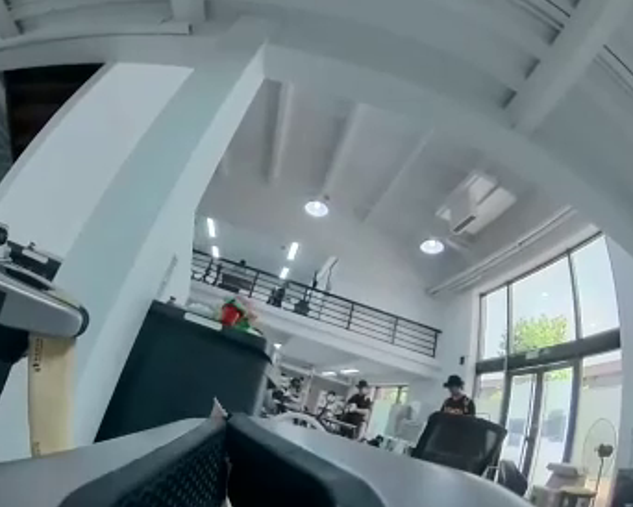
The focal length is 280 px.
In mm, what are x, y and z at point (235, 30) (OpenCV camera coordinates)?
(-335, -1167, 1215)

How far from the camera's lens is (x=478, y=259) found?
6.462 m

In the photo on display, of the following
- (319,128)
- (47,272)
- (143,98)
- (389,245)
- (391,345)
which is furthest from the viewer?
(389,245)

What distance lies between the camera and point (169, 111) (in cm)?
86.0

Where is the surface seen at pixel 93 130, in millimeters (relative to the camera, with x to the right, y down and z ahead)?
(-1106, -690, 1093)

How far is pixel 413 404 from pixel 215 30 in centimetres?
822.3

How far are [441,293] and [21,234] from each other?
8723mm

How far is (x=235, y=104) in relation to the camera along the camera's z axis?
1077 millimetres

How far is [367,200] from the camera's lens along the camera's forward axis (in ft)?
24.479

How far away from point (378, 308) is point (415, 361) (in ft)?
5.435

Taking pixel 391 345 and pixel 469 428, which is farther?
pixel 391 345

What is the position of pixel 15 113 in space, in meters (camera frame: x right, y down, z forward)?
(-2.575, -1.412, 1.453)

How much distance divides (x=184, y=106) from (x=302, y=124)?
18.745 ft

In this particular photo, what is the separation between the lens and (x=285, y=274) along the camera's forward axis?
8005mm

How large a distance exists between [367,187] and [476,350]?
4.585 meters

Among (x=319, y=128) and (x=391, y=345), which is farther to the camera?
(x=391, y=345)

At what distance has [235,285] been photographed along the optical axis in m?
7.147

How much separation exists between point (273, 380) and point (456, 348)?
7086mm

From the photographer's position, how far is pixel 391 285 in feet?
25.770

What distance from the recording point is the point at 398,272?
802.8 cm

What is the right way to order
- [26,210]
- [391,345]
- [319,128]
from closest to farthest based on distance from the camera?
[26,210], [319,128], [391,345]

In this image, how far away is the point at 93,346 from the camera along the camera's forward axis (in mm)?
494
